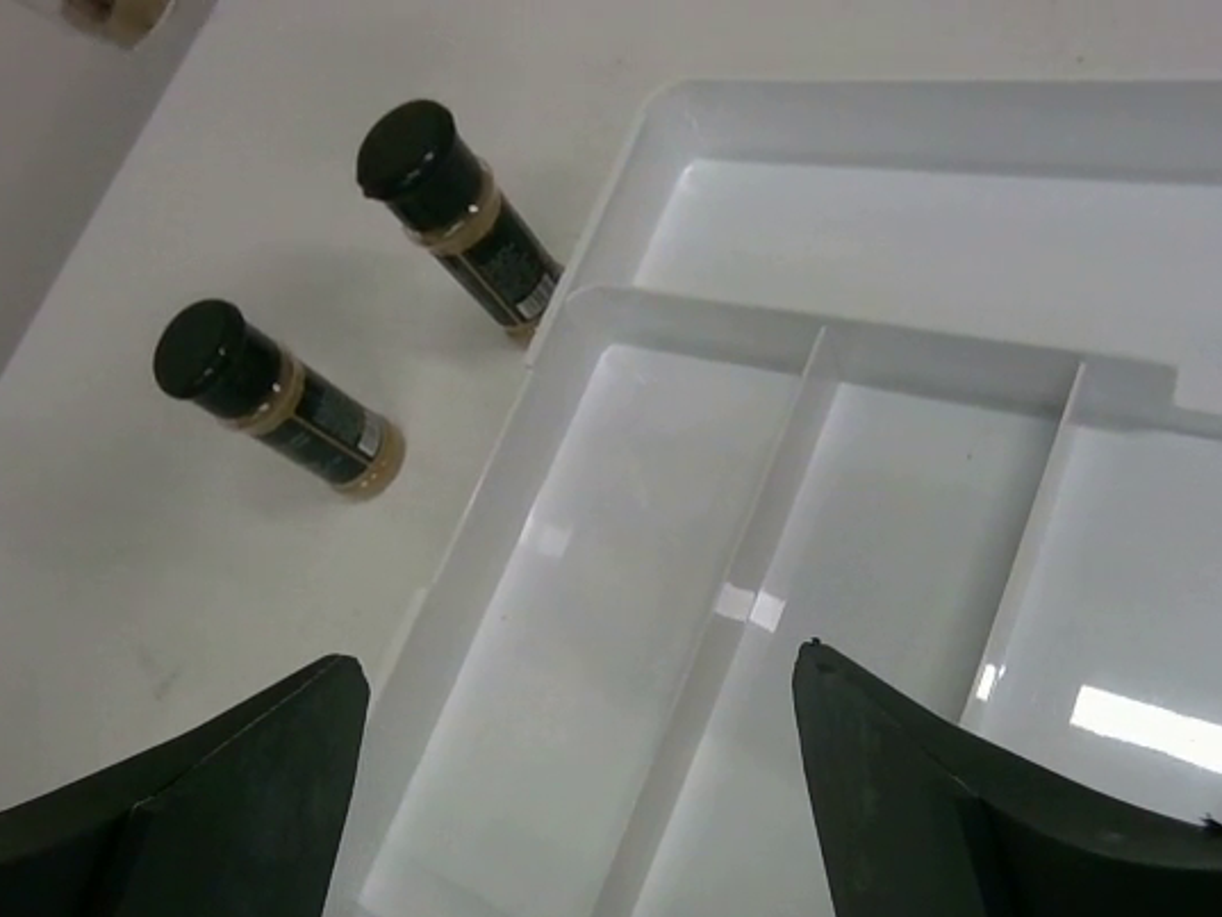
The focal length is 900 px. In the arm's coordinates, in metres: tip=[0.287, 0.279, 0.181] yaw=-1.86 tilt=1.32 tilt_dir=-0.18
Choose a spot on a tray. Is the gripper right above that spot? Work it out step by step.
Tray: pixel (922, 569)
Going straight down, the gripper lands at: (802, 804)
Error right in the picture ≈ 0.047 m
Error up in the picture ≈ 0.069 m
Picture right, in the arm's axes = (cos(yaw), sin(yaw)) = (cos(-1.86), sin(-1.86)) = (-0.285, -0.958)
Picture up, in the arm's axes = (-sin(yaw), cos(yaw)) = (0.958, -0.285)
Move = error right × picture right + error up × picture up = 0.047 × (-0.285, -0.958) + 0.069 × (0.958, -0.285) = (0.053, -0.065) m
Target = tip + move = (0.287, 0.279) + (0.053, -0.065) = (0.340, 0.214) m
Length of the move = √(0.053² + (-0.065)²) = 0.084 m
Lined up (within 0.02 m)? 0.084 ≥ 0.02, so no
